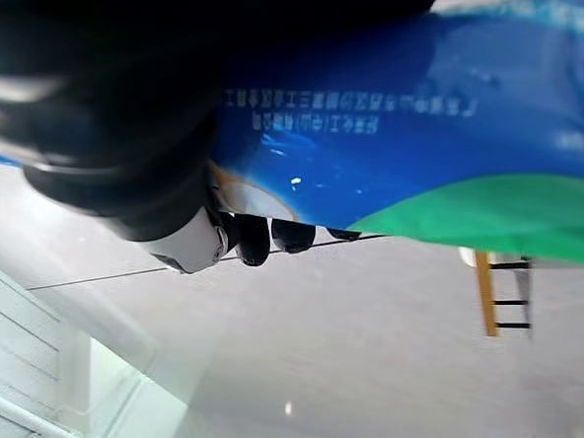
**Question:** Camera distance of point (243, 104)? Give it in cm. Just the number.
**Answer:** 8.3

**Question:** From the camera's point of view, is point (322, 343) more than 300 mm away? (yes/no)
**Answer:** yes

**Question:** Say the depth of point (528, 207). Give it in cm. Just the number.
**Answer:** 7.4

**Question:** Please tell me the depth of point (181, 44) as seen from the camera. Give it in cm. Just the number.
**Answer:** 6.3

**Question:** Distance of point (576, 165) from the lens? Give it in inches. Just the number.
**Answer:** 2.6

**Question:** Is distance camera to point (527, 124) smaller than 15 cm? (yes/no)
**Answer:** yes

